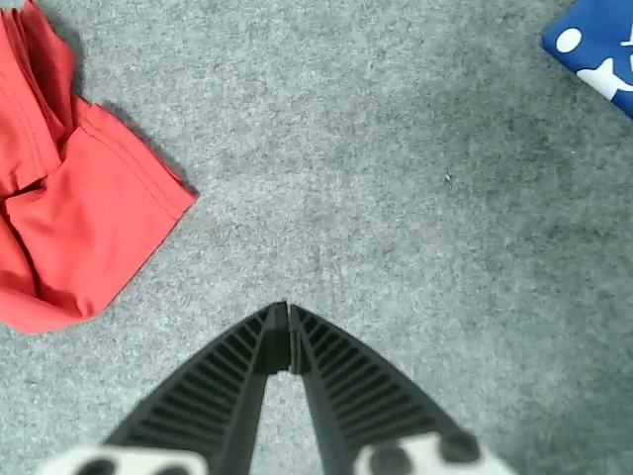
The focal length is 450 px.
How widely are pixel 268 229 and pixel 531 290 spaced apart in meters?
0.160

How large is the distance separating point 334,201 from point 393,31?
4.15 inches

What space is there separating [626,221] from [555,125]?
0.066 metres

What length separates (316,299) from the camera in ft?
0.912

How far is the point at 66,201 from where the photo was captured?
0.292 meters

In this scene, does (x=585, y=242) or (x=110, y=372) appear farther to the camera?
(x=110, y=372)

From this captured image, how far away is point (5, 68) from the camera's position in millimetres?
256

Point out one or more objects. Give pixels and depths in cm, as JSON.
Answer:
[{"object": "crumpled red shirt", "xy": [69, 208], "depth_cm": 29.2}, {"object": "gray table", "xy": [396, 198], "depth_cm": 26.7}]

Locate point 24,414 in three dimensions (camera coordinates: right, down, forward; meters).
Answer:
(-0.207, 0.125, 0.318)

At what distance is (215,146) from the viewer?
28.5cm

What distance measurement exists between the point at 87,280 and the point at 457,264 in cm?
23.7

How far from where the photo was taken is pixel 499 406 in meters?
0.262

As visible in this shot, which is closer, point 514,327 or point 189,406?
point 189,406

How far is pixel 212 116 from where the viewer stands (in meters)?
0.285

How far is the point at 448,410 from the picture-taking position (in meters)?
0.267

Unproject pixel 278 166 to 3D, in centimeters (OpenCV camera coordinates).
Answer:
(-2.3, -4.5, 27.8)

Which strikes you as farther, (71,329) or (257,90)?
(71,329)

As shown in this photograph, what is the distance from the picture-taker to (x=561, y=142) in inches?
9.88
